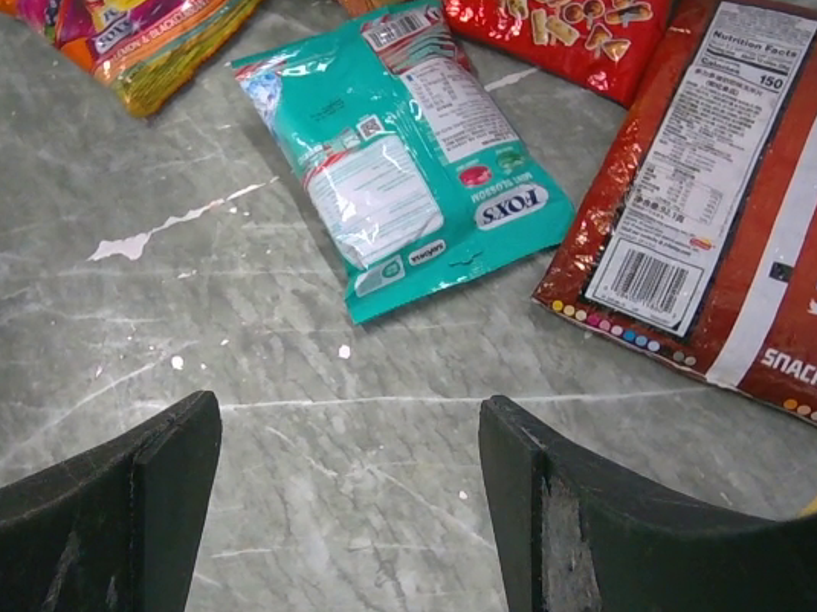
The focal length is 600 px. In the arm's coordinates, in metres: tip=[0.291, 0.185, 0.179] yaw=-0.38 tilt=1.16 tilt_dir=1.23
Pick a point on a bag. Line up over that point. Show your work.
Bag: pixel (701, 257)
Going straight down, the gripper lands at: (397, 453)
Offset right in the image ≈ 0.158 m
Offset up in the image ≈ 0.097 m
Image right, in the arm's axes = (cos(yaw), sin(yaw)) = (cos(-0.38), sin(-0.38)) = (0.929, -0.371)
Image up, in the arm's axes = (-sin(yaw), cos(yaw)) = (0.371, 0.929)
Move = offset right × image right + offset up × image up = 0.158 × (0.929, -0.371) + 0.097 × (0.371, 0.929) = (0.183, 0.031) m
New position = tip + move = (0.291, 0.185) + (0.183, 0.031) = (0.474, 0.216) m
Length of the move = √(0.183² + 0.031²) = 0.186 m
Already lined up (within 0.02 m)? 0.186 ≥ 0.02, so no
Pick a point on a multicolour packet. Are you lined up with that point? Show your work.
Multicolour packet: pixel (138, 28)
Going straight down, the gripper lands at: (397, 453)
Offset right in the image ≈ -0.155 m
Offset up in the image ≈ 0.255 m
Image right, in the arm's axes = (cos(yaw), sin(yaw)) = (cos(-0.38), sin(-0.38)) = (0.929, -0.371)
Image up, in the arm's axes = (-sin(yaw), cos(yaw)) = (0.371, 0.929)
Move = offset right × image right + offset up × image up = -0.155 × (0.929, -0.371) + 0.255 × (0.371, 0.929) = (-0.049, 0.294) m
New position = tip + move = (0.291, 0.185) + (-0.049, 0.294) = (0.242, 0.479) m
Length of the move = √((-0.049)² + 0.294²) = 0.298 m
Lined up (within 0.02 m)? 0.298 ≥ 0.02, so no
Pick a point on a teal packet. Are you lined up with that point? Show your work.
Teal packet: pixel (426, 188)
Going straight down, the gripper lands at: (397, 453)
Offset right in the image ≈ 0.019 m
Offset up in the image ≈ 0.136 m
Image right, in the arm's axes = (cos(yaw), sin(yaw)) = (cos(-0.38), sin(-0.38)) = (0.929, -0.371)
Image up, in the arm's axes = (-sin(yaw), cos(yaw)) = (0.371, 0.929)
Move = offset right × image right + offset up × image up = 0.019 × (0.929, -0.371) + 0.136 × (0.371, 0.929) = (0.068, 0.119) m
New position = tip + move = (0.291, 0.185) + (0.068, 0.119) = (0.359, 0.304) m
Length of the move = √(0.068² + 0.119²) = 0.137 m
Lined up (within 0.02 m)? 0.137 ≥ 0.02, so no
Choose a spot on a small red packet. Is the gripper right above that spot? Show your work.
Small red packet: pixel (590, 28)
Going straight down, the gripper lands at: (397, 453)
Offset right in the image ≈ 0.115 m
Offset up in the image ≈ 0.240 m
Image right, in the arm's axes = (cos(yaw), sin(yaw)) = (cos(-0.38), sin(-0.38)) = (0.929, -0.371)
Image up, in the arm's axes = (-sin(yaw), cos(yaw)) = (0.371, 0.929)
Move = offset right × image right + offset up × image up = 0.115 × (0.929, -0.371) + 0.240 × (0.371, 0.929) = (0.196, 0.180) m
New position = tip + move = (0.291, 0.185) + (0.196, 0.180) = (0.487, 0.365) m
Length of the move = √(0.196² + 0.180²) = 0.266 m
Lined up (within 0.02 m)? 0.266 ≥ 0.02, so no
